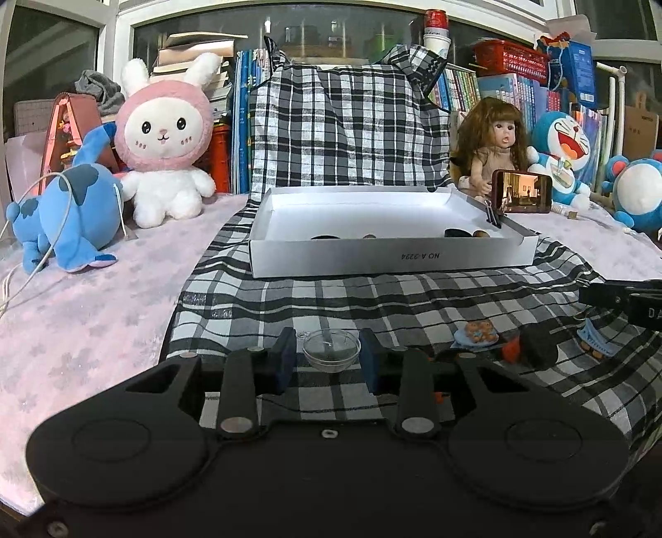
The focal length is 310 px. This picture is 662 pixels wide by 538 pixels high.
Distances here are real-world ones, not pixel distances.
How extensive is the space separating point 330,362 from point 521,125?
643 millimetres

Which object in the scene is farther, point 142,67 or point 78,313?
point 142,67

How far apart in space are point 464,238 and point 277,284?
179mm

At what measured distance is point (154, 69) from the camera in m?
0.471

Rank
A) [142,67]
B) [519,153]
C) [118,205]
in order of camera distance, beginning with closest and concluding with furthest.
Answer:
[118,205]
[142,67]
[519,153]

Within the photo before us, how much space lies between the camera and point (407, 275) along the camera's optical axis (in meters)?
0.274

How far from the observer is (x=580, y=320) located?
0.200m

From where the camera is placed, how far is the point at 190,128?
0.410 metres

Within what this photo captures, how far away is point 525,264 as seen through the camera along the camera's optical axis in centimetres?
29.6

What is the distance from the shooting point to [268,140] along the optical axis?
512mm

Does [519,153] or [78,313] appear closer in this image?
[78,313]

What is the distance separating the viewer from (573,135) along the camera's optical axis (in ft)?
1.701

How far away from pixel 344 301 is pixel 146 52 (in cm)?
93.7

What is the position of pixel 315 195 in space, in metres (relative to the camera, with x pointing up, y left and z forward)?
(0.101, 0.021, 0.473)

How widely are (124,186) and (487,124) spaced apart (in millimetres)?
675

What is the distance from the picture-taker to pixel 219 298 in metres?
0.230

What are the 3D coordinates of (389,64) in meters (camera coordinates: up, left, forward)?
(0.422, -0.129, 0.560)
